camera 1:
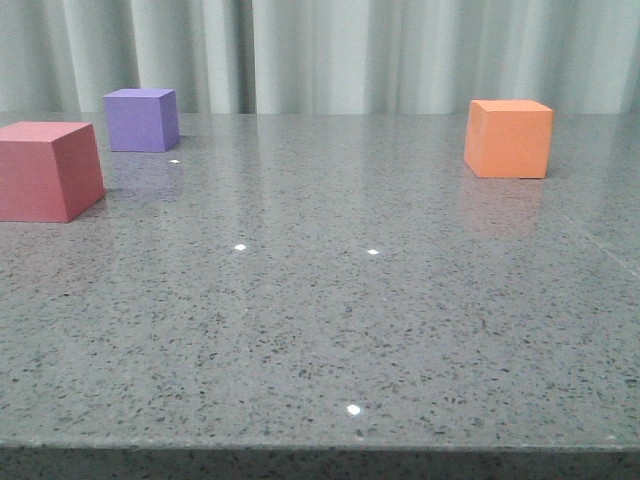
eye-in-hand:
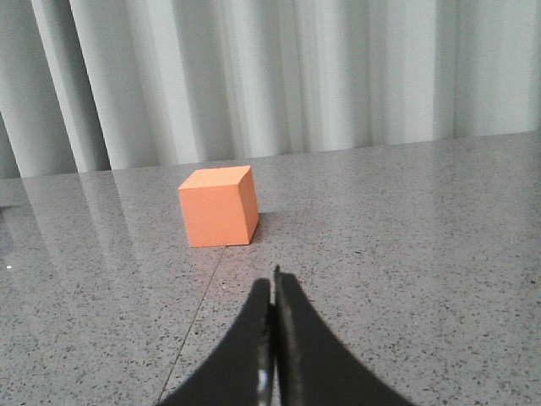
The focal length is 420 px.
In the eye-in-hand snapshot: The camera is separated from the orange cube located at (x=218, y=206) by 15.5 inches.
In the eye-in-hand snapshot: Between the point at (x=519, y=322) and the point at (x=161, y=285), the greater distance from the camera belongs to the point at (x=161, y=285).
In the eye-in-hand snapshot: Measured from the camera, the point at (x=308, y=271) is 13.3 inches away.
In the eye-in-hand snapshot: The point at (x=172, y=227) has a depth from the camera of 18.3 inches.
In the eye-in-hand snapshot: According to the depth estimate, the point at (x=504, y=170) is 20.0 inches from the camera.
